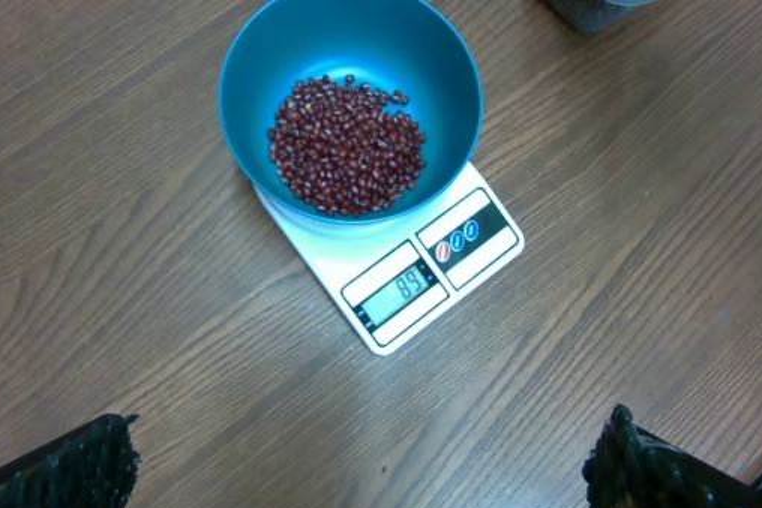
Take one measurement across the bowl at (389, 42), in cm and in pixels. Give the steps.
Real size: about 16.7 cm
Opposite edges: (219, 111), (482, 111)
Size in the image = 482 - 219 = 263 px
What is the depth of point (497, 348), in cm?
39.0
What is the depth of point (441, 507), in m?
0.368
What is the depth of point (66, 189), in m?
0.388
